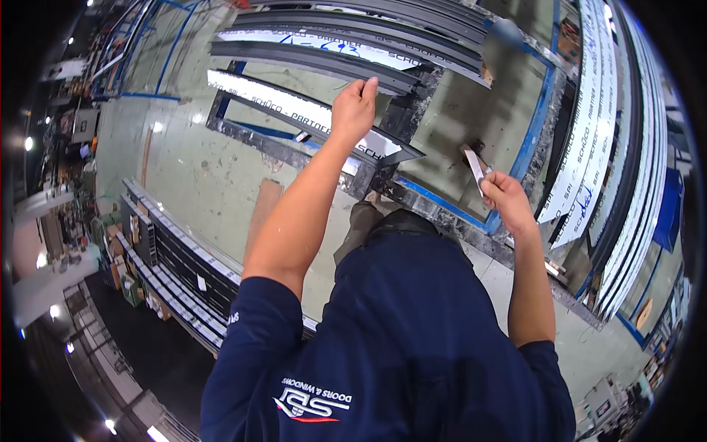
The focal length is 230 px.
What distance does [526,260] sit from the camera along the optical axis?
1.060 ft

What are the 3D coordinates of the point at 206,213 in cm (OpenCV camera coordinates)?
(-133.1, -11.1, 175.0)

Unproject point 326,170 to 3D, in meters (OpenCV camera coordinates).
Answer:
(-0.039, -0.084, 0.336)

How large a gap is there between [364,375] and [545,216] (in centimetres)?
53.6

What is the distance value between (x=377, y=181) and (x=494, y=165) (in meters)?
1.015

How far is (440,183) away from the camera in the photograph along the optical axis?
1.273m

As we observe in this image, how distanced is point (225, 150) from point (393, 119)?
1615 millimetres

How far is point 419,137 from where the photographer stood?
1.218 metres

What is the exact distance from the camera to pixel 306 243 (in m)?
0.323

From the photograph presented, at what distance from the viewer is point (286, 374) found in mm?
173

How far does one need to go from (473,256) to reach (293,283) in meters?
1.339

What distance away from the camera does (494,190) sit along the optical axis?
35.4 centimetres

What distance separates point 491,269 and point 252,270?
1.509m

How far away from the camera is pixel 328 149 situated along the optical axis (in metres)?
0.335

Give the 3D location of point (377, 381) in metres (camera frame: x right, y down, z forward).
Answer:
(0.022, 0.134, 0.161)

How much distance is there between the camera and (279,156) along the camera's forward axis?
58.9cm

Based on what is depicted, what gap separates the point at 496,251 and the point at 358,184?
0.403 meters

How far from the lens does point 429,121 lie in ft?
3.892
